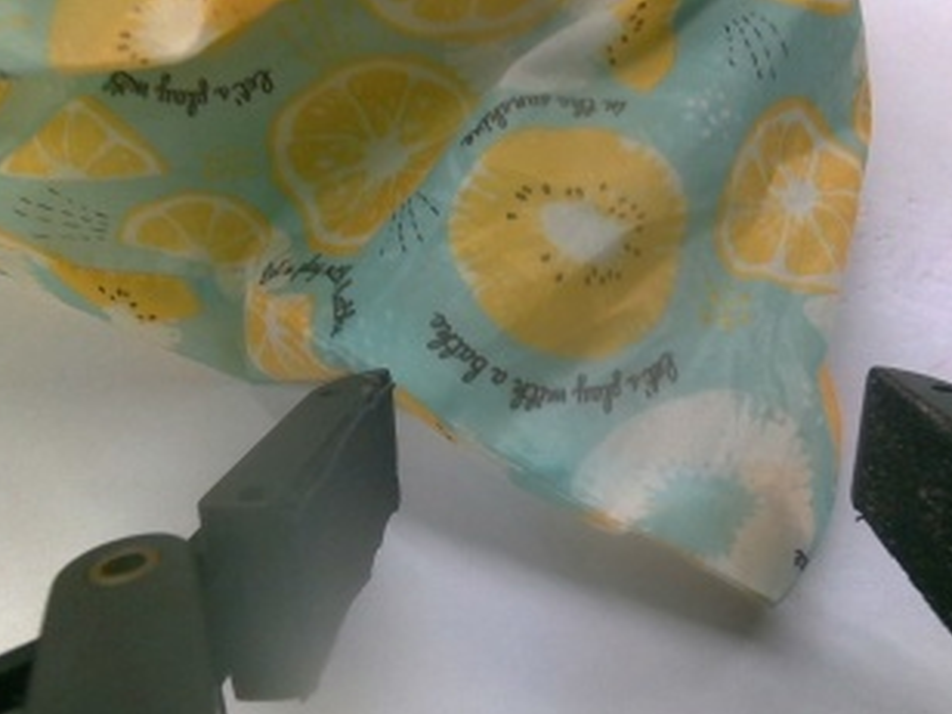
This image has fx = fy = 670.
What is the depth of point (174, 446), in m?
0.175
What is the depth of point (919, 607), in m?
0.130
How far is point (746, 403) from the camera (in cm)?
13.1
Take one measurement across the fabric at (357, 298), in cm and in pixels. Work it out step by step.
Physical size: about 18.1 cm
Edge pixels: (60, 298), (833, 298)
Size in pixels = 833 - 60 = 773 px
